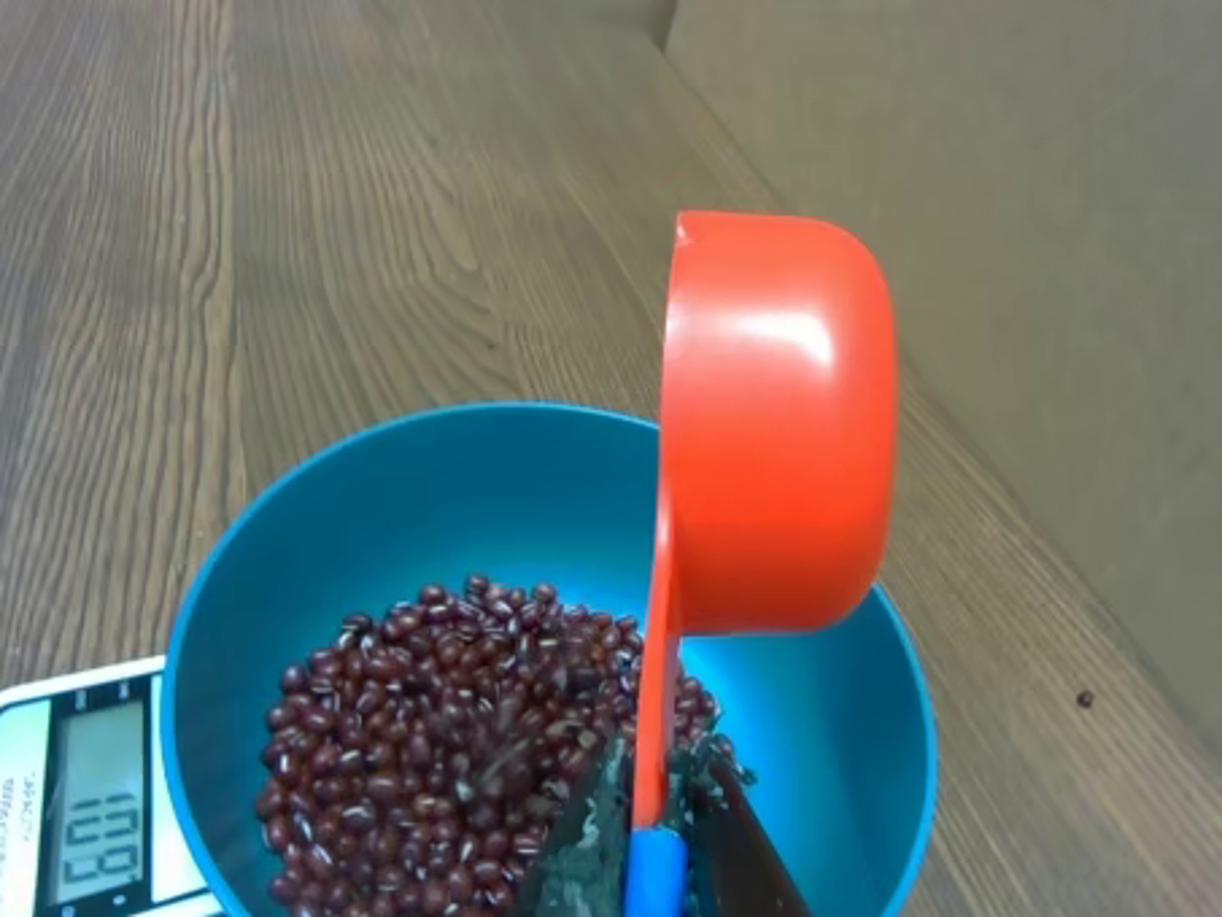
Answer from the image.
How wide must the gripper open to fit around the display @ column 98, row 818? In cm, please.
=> Roughly 2.1cm.
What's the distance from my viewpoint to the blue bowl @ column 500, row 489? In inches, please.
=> I'd say 10.3in.
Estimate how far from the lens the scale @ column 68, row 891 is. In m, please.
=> That's 0.208m.
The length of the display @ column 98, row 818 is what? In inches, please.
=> Approximately 1.9in.
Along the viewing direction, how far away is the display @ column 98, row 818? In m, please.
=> About 0.221m from the camera.
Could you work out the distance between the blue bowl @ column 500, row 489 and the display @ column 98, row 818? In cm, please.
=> Straight line: 13.2cm.
